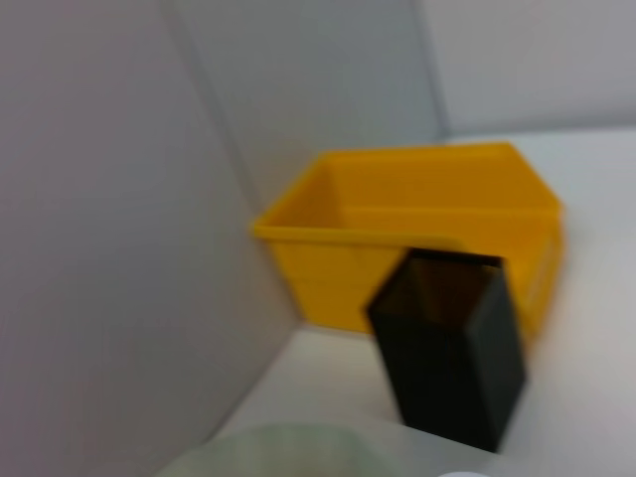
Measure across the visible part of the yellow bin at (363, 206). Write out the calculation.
Physical size ≈ 25.8 cm
Opposite edges: (254, 226), (563, 245)
Size in the image = √((563 - 254)² + (245 - 226)²) = 310 px
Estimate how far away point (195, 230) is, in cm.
46.6
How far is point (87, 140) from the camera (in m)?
0.388
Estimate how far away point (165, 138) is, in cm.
44.0
